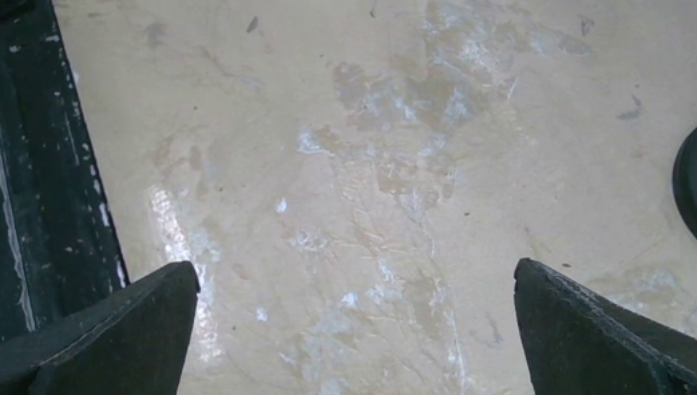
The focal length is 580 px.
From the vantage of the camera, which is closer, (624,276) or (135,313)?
(135,313)

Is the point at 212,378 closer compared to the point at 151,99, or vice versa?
the point at 212,378

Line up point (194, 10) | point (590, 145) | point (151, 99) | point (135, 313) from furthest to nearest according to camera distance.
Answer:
point (194, 10) > point (151, 99) > point (590, 145) > point (135, 313)

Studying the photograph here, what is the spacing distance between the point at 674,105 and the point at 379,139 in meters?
0.188

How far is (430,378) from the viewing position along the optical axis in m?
0.321

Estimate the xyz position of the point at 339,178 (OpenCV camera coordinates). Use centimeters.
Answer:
(-0.6, -1.2, 37.7)

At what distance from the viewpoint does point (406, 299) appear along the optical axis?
0.340 meters

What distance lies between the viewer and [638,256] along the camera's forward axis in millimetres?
329

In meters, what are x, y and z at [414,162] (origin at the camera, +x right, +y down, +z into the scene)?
(0.042, -0.022, 0.373)

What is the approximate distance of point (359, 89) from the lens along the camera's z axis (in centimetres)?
40.1

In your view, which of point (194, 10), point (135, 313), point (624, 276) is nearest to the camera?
point (135, 313)

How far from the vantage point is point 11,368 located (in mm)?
78

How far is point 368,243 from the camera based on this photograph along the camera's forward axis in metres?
0.357

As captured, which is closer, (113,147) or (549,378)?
(549,378)

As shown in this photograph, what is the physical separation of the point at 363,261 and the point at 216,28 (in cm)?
21.7

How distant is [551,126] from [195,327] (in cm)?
25.5

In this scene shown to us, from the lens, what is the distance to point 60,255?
0.382 metres

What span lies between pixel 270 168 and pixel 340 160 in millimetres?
47

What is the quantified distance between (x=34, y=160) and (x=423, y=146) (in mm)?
275

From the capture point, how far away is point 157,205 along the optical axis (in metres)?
0.390

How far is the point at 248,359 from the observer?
1.118 ft

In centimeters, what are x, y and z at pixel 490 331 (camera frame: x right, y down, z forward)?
(8.0, 7.5, 32.5)

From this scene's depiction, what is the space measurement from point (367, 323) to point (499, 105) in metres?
0.165
